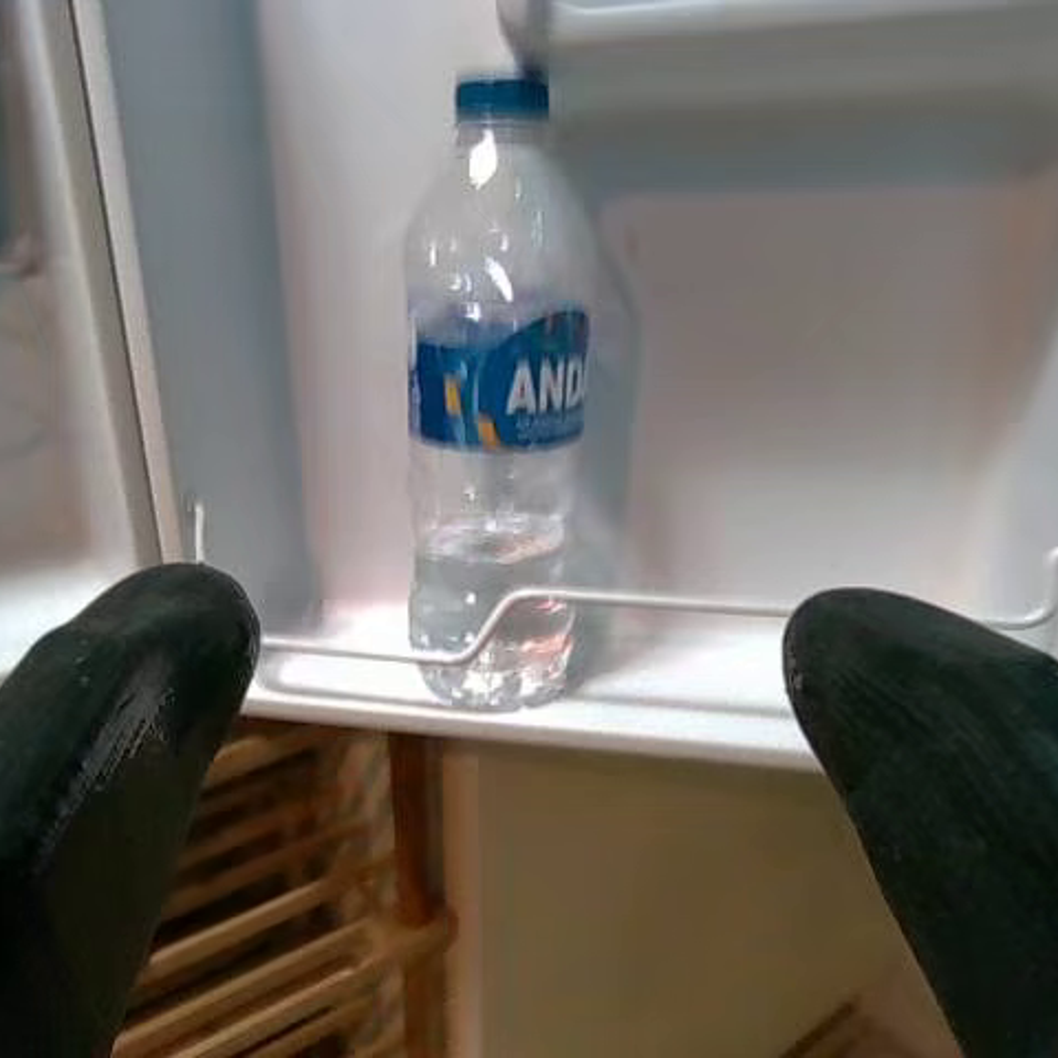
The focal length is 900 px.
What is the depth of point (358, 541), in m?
0.36
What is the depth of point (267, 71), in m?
0.31
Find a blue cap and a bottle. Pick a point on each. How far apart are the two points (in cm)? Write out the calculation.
Blue cap: at (483, 98), depth: about 27.5 cm
Bottle: at (499, 258), depth: about 30.0 cm
Difference in the image plane: about 4.3 cm
Depth difference = 30.0 - 27.5 = 2.5 cm
Distance = sqrt(difference in the image plane^2 + depth difference^2) = sqrt(4.3^2 + 2.5^2) = 5.0 cm
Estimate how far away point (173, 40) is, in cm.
31.3
